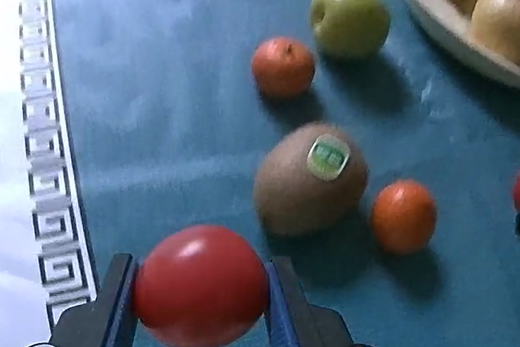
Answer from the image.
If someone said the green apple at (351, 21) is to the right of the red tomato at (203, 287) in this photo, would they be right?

yes

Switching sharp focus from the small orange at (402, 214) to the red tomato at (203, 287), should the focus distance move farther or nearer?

nearer

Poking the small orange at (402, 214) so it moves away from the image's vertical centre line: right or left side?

left

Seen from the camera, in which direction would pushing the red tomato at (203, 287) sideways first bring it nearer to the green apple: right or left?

right

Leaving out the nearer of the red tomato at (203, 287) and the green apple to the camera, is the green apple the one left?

yes

